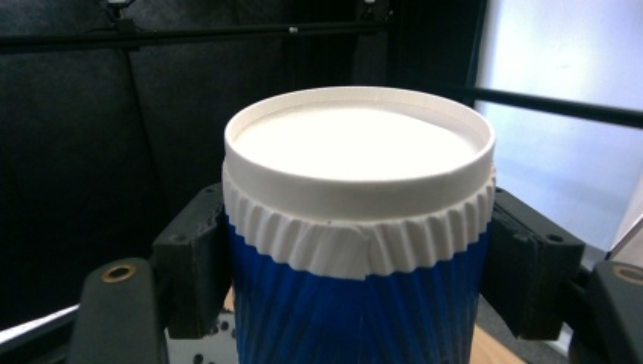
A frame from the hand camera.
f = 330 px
Operator: Check whether the distance from the camera to the point at column 636, row 229 exceeds 1000 mm. Yes or no?
Robot: Yes.
Operator: In terms of distance to the camera, which is greater: the point at column 510, row 263 or the point at column 56, row 293?
Robot: The point at column 56, row 293.
Operator: Depth reading at the point at column 361, row 310 in mm?
Robot: 60 mm.
Operator: I need to know: is the point at column 61, row 226 nearer the camera than the point at column 210, row 258 is? Yes or no?
Robot: No.
Operator: Please verify whether the lens is less than 40 mm from the point at column 193, row 314. Yes or no?
Robot: No.
Operator: how far away is the point at column 510, row 263 from the point at column 193, row 314
(in mm)
Robot: 72 mm.
